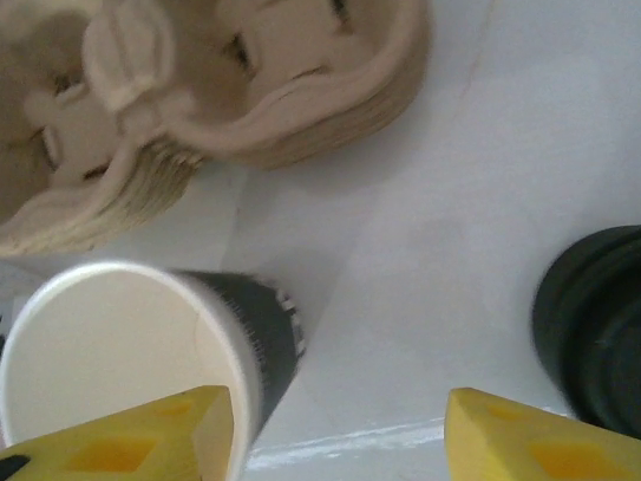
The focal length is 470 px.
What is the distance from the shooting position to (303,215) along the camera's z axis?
24.0 centimetres

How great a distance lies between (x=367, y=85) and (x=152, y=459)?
122 mm

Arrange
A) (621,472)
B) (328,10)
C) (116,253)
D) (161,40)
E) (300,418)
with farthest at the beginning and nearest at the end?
(116,253), (300,418), (328,10), (161,40), (621,472)

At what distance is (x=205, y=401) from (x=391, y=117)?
130 mm

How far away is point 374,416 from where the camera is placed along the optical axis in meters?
0.230

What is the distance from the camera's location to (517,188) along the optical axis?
0.215 metres

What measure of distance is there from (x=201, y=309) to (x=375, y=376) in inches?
4.83

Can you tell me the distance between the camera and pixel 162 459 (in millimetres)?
64

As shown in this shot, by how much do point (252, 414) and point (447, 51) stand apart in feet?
0.607

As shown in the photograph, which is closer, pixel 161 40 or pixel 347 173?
pixel 161 40

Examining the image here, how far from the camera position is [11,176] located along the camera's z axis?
212 millimetres

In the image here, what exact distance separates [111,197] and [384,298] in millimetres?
130

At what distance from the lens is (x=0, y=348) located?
23.8 cm

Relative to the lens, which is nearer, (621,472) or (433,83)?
(621,472)

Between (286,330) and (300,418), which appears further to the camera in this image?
(300,418)

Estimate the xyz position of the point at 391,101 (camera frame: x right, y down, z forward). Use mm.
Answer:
(25, -49, 162)

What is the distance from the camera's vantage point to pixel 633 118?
0.203 meters

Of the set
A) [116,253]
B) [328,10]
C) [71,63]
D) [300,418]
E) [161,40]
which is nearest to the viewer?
[161,40]

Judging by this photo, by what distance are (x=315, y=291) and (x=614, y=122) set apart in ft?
0.525

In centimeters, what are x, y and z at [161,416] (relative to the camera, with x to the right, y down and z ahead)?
(-2.6, 2.9, 7.7)

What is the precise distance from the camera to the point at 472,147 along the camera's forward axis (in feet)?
0.721

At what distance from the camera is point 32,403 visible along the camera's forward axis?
15.5 centimetres

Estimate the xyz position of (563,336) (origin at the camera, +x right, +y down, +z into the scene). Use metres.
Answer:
(0.090, 0.035, 0.167)
